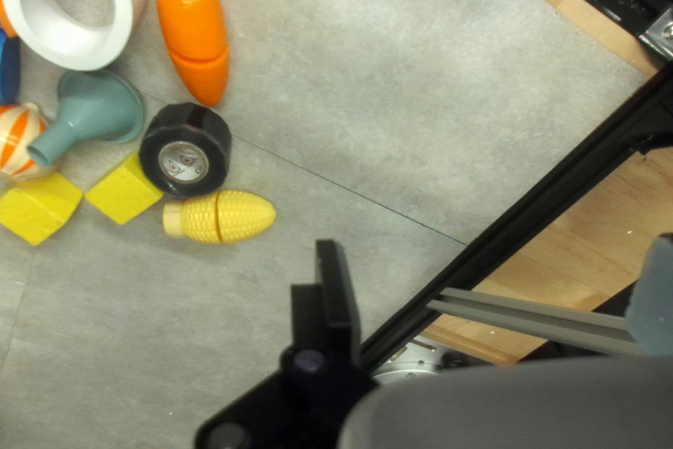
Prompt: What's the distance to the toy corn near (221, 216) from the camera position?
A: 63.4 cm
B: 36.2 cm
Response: B

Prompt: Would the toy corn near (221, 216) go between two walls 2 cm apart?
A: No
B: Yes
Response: A

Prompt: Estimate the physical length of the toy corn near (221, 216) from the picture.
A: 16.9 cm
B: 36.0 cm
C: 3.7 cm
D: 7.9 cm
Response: D

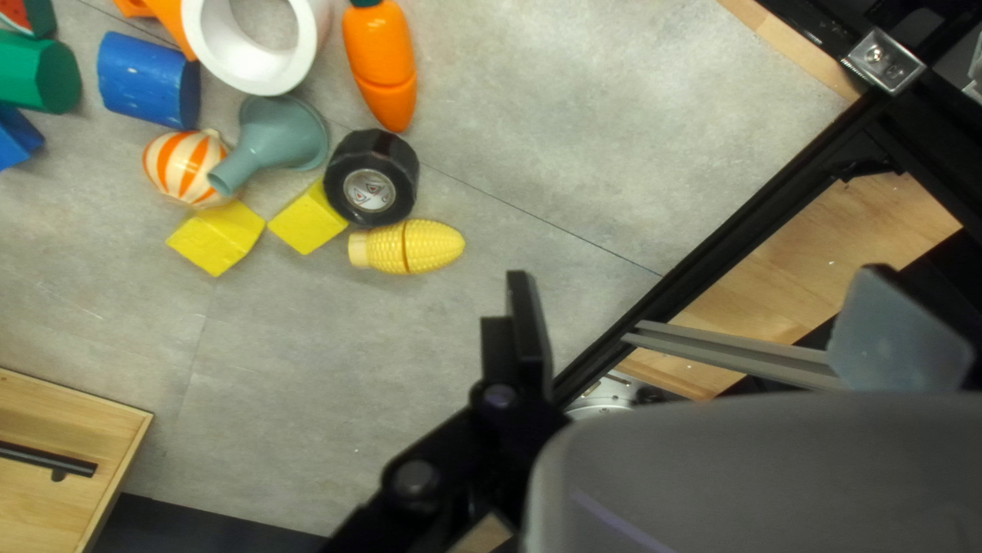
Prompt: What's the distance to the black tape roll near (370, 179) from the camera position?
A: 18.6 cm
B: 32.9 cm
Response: B

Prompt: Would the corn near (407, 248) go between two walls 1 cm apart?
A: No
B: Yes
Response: A

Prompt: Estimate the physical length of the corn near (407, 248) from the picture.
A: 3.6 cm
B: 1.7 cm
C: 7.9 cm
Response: C

